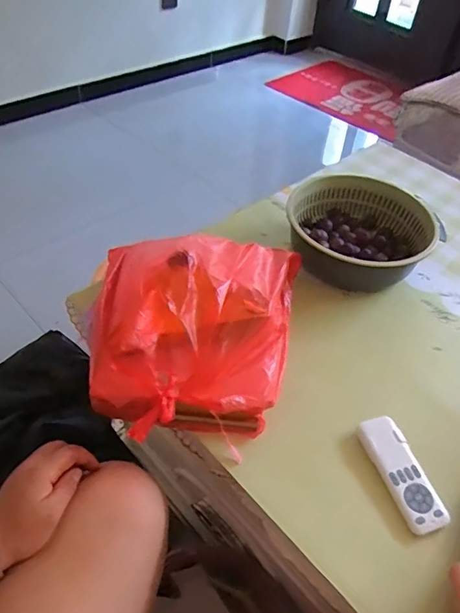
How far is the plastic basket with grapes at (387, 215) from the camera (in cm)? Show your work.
Opposite edges: (290, 233), (439, 233)
Actual span across the view ≈ 24.5 cm
Span in the image = 439 - 290 = 149 px
Focal length ≈ 480 px
Depth = focal length · actual span / span in the image = 480 · 24.5 / 149 = 78.9 cm
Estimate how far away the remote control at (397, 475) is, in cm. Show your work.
Opposite edges: (371, 418), (434, 531)
Actual span across the view ≈ 14.1 cm
Span in the image = √((434 - 371)² + (531 - 418)²) = 129 px
Depth = focal length · actual span / span in the image = 480 · 14.1 / 129 = 52.5 cm
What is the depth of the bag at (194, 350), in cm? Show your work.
Opposite edges: (87, 336), (289, 335)
Actual span across the view ≈ 24.9 cm
Span in the image = √((289 - 87)² + (336 - 335)²) = 202 px
Depth = focal length · actual span / span in the image = 480 · 24.9 / 202 = 59.2 cm
